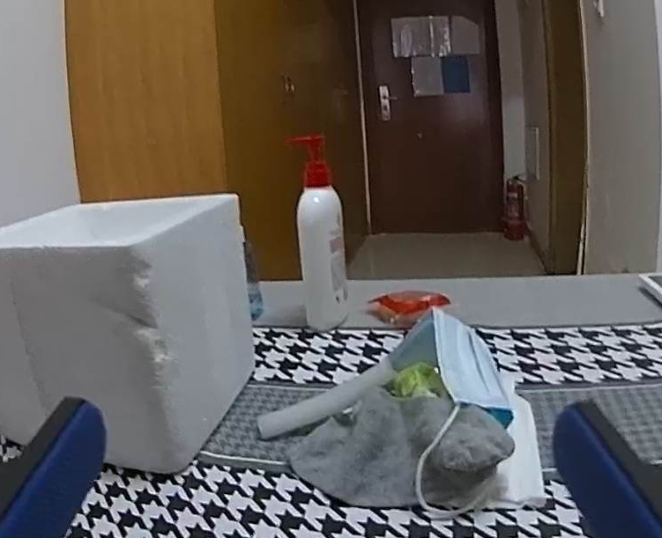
Input: What distance separates the spot at (634, 236) from the camera? Use m.
Output: 1.504 m.
Input: Compare the spot at (200, 469) with the spot at (659, 55): which one is closer to the camera?
Output: The spot at (200, 469).
Input: Find the depth of the spot at (163, 272). Use m.
Output: 0.320 m.
Input: Estimate the depth separation of the spot at (368, 207) relative to the spot at (306, 12). Use m.
Output: 1.652 m.
Input: How far does the camera sit from the spot at (648, 454)? Use m.
Output: 0.304 m.
